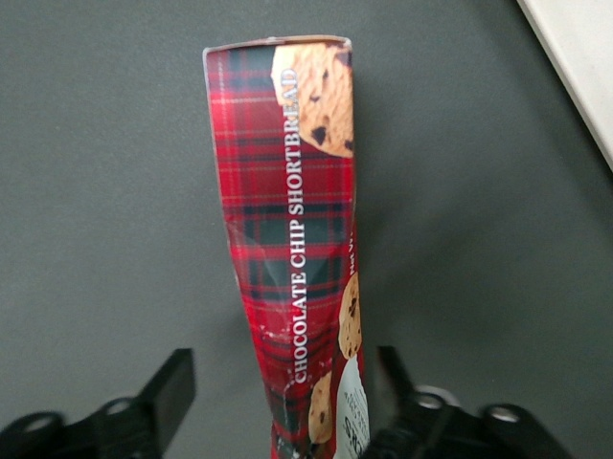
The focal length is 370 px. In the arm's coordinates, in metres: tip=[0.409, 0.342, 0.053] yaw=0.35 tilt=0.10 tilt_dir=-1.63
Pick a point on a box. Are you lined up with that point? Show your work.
Box: at (293, 210)
Going straight down, the gripper lands at: (281, 353)
Error right in the picture ≈ 0.010 m
Error up in the picture ≈ 0.070 m
Picture right, in the arm's axes = (cos(yaw), sin(yaw)) = (cos(0.35), sin(0.35)) = (0.939, 0.343)
Picture up, in the arm's axes = (-sin(yaw), cos(yaw)) = (-0.343, 0.939)
Move = error right × picture right + error up × picture up = 0.010 × (0.939, 0.343) + 0.070 × (-0.343, 0.939) = (-0.015, 0.069) m
Target = tip + move = (0.409, 0.342) + (-0.015, 0.069) = (0.394, 0.411) m
Distance to move = √((-0.015)² + 0.069²) = 0.071 m
Lined up (within 0.02 m)? 0.071 ≥ 0.02, so no
